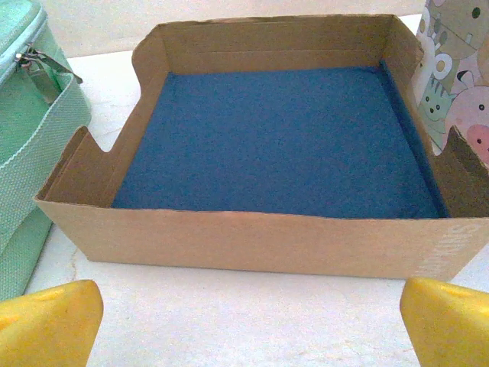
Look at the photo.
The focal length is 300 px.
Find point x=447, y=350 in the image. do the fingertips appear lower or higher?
higher

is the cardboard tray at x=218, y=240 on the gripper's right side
no

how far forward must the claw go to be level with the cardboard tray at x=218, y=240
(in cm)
4.3 centimetres

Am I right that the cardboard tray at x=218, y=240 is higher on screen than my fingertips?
yes

